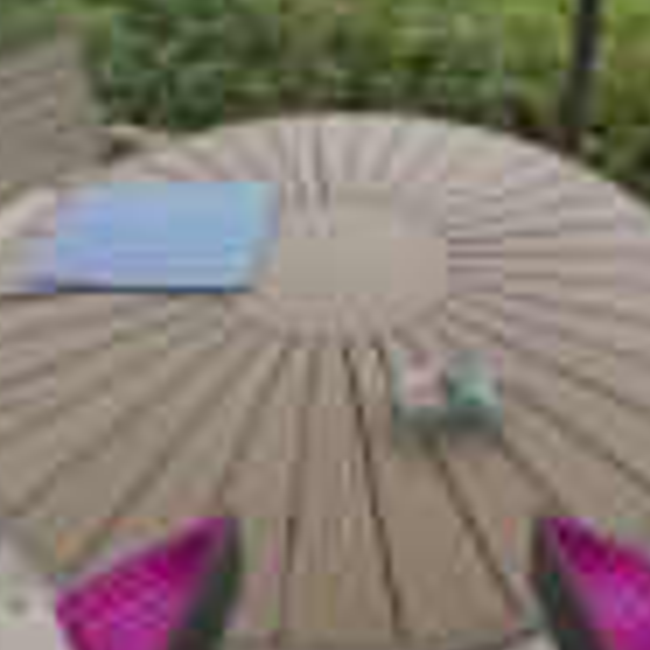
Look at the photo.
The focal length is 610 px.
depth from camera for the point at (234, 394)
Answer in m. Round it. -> It's 0.49 metres away.
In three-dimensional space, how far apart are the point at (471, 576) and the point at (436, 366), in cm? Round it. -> It comes to 17 centimetres.
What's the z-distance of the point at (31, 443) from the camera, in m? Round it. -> The camera is 0.44 metres from the point at (31, 443).
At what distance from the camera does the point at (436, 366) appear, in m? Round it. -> Its depth is about 0.46 metres.
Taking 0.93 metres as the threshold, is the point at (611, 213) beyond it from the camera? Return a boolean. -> false
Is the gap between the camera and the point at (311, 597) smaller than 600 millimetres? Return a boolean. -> true
